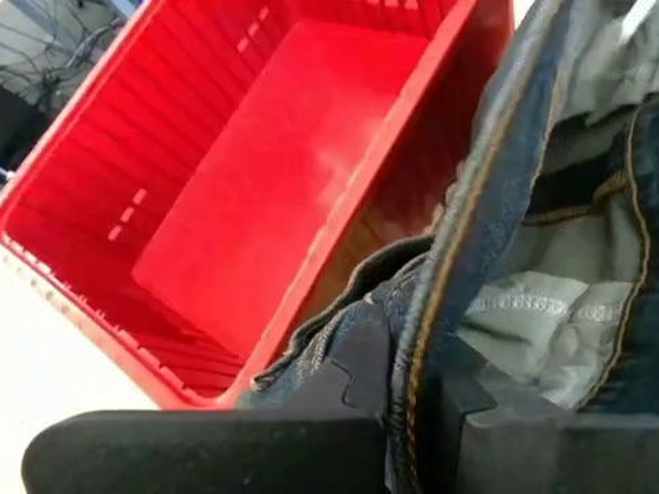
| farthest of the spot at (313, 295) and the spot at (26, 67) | spot at (26, 67) |
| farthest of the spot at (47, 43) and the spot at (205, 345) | spot at (47, 43) |
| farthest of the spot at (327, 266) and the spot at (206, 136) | spot at (206, 136) |
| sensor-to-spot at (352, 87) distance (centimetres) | 65.9 |
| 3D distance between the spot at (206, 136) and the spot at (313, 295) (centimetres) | 45.6 |
